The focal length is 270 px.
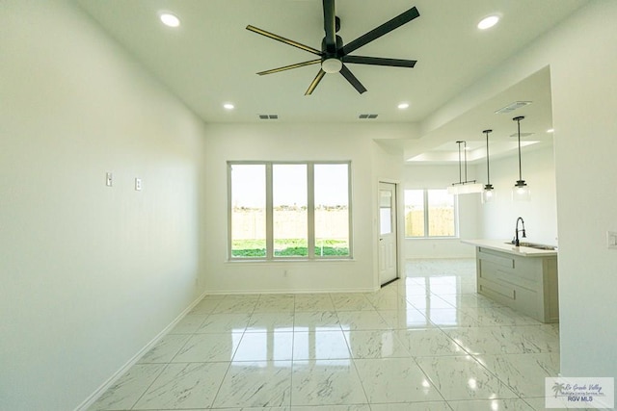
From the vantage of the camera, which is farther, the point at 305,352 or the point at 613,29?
the point at 305,352

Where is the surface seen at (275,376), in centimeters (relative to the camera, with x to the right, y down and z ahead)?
(-30, 153, 238)

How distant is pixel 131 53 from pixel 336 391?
362cm

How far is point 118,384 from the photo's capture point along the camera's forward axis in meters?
2.30

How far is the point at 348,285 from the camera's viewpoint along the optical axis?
4727 millimetres

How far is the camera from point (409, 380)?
2295 millimetres

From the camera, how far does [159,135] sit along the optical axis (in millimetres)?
3148

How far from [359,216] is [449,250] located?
15.2 ft

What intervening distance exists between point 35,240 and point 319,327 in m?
2.83

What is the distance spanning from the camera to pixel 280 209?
4.88m

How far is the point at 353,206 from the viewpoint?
4.75 m

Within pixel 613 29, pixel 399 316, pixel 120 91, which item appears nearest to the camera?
pixel 613 29

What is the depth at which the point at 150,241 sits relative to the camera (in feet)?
9.64

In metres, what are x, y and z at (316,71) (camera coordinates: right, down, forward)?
(0.09, -1.50, 2.97)

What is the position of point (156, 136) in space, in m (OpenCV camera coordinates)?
(-1.76, -0.80, 3.09)

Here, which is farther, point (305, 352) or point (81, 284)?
point (305, 352)

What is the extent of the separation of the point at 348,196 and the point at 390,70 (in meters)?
2.35

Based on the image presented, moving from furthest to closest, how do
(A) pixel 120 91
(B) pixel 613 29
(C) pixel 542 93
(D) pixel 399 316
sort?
1. (D) pixel 399 316
2. (C) pixel 542 93
3. (A) pixel 120 91
4. (B) pixel 613 29

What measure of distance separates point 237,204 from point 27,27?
340 cm

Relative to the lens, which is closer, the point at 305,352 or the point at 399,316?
the point at 305,352

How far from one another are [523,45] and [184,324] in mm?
4838

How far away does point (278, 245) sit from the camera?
15.9ft

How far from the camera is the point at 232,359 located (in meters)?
2.65
